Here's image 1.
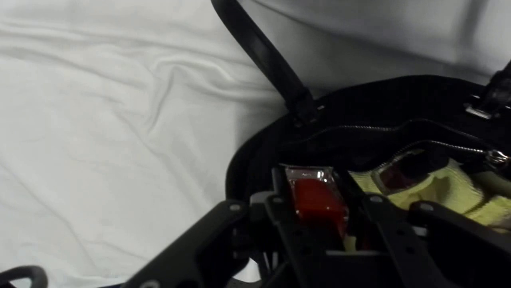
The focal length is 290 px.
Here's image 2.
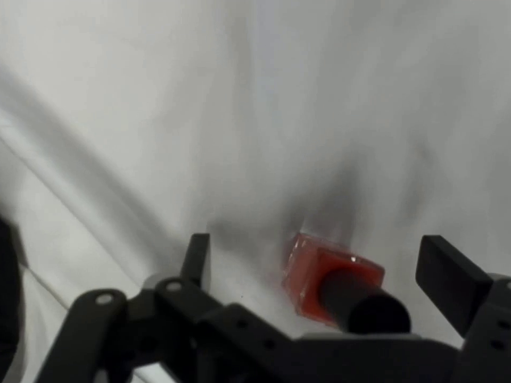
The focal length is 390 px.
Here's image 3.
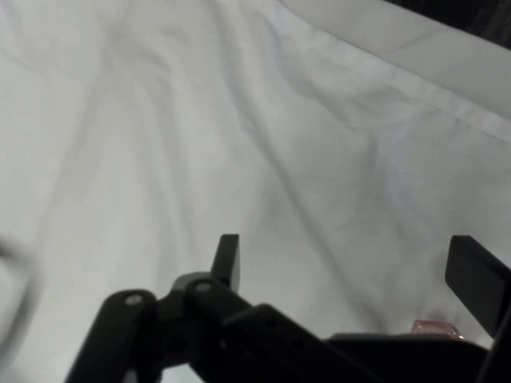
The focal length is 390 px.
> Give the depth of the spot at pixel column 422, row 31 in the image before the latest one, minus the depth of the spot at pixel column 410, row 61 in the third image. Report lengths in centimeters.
-5.9
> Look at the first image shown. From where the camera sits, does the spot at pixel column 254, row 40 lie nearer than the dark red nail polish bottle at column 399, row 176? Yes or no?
Yes
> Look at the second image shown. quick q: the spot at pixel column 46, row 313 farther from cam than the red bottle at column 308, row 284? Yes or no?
Yes
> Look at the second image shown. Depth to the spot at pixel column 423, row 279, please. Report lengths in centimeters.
15.8
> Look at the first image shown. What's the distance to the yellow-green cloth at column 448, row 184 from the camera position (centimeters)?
24.5
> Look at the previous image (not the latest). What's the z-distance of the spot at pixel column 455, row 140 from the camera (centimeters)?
17.2
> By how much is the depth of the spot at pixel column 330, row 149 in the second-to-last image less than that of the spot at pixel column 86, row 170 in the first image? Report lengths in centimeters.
20.9
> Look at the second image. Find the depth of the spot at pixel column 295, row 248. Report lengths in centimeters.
17.9
